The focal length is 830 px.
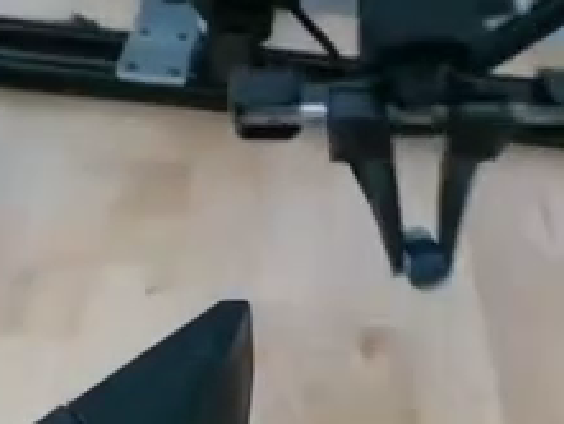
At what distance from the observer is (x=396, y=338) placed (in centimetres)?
47.9

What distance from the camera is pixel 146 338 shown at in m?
0.465

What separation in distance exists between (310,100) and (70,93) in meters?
0.288

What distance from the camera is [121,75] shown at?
2.049 ft

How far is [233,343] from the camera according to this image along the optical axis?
0.304 ft

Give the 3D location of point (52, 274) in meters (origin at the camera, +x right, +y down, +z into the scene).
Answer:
(-0.132, 0.036, 0.496)

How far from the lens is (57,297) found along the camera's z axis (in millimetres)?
483

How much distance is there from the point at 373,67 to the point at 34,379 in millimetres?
235

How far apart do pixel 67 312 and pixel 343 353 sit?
0.155 meters

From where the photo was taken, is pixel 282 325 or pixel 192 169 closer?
pixel 282 325

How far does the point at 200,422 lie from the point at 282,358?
0.383 metres

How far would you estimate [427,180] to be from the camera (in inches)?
23.44

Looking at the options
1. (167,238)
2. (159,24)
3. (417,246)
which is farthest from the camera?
(159,24)

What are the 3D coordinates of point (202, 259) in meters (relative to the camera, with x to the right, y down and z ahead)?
(-0.047, 0.028, 0.516)

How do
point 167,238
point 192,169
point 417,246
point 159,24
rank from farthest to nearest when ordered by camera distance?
1. point 159,24
2. point 192,169
3. point 167,238
4. point 417,246

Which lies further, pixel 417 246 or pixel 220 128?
pixel 220 128

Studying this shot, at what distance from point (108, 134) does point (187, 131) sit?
2.20 inches

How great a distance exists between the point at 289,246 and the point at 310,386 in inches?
4.28

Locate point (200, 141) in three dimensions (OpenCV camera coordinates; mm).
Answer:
(-57, -51, 604)

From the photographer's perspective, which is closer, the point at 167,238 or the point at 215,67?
the point at 167,238

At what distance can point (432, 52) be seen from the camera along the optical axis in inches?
14.48

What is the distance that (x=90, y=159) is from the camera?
57.7 centimetres

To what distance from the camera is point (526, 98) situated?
1.276ft
